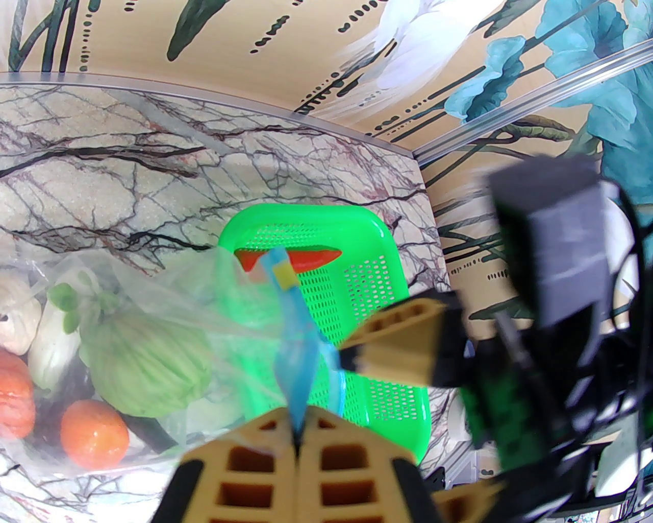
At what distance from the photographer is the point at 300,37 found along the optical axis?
0.396 metres

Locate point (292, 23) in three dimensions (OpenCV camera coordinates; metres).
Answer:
(-0.006, -0.296, 0.367)

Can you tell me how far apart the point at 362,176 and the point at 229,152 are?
0.279 metres

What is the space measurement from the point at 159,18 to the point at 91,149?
0.580 feet

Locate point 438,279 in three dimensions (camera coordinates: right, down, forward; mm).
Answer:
(317, 63, 712)

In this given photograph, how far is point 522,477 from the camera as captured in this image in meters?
0.066

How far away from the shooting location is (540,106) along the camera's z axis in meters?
0.572

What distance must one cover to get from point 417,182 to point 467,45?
15.14 inches

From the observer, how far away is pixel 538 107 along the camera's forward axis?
57.6 centimetres

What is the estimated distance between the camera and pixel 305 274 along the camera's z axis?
47.4cm

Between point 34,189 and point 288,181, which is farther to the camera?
point 288,181

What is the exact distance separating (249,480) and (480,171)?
2.767ft

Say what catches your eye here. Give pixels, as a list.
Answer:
- pale bulb (16,311)

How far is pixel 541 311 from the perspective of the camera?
0.080m

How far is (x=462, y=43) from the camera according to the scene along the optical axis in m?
0.425

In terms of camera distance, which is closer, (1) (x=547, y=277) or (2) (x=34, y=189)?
(1) (x=547, y=277)

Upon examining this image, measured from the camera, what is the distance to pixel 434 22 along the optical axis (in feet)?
1.244
